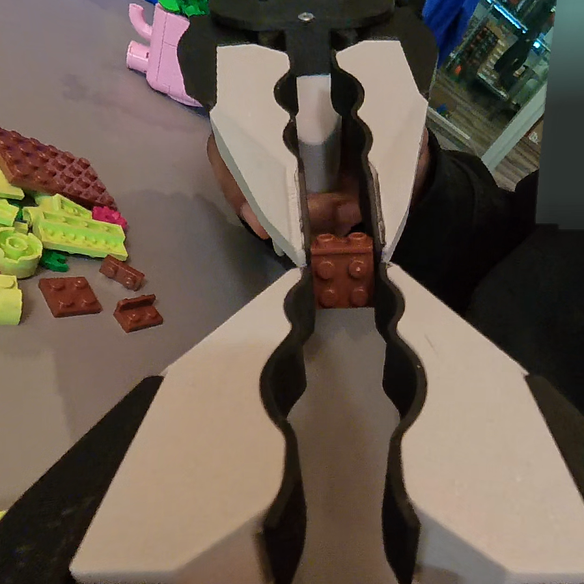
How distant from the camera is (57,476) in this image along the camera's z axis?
0.079 m

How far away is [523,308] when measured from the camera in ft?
0.808

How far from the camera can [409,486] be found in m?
0.072

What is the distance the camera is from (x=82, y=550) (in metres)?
0.068

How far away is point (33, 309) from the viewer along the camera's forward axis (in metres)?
0.195

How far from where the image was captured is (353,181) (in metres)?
0.230

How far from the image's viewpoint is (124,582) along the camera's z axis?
6.4 centimetres

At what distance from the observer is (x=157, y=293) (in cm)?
23.1

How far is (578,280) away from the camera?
0.231 meters
